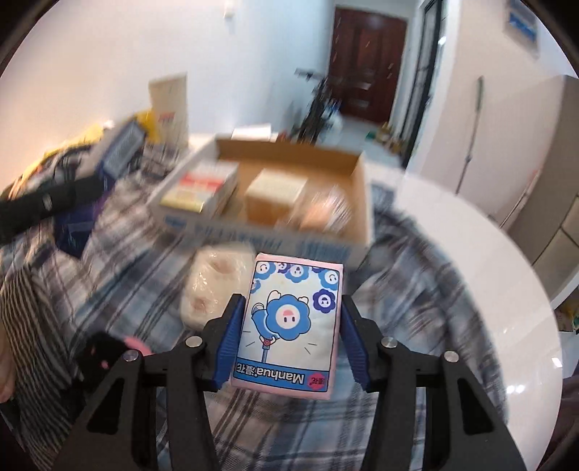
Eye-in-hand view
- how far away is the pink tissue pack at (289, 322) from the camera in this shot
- Its depth is about 10.0 cm.
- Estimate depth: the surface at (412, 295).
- It's about 17.0 cm away.
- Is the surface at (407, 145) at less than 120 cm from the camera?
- no
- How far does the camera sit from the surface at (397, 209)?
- That's 30.0 cm.
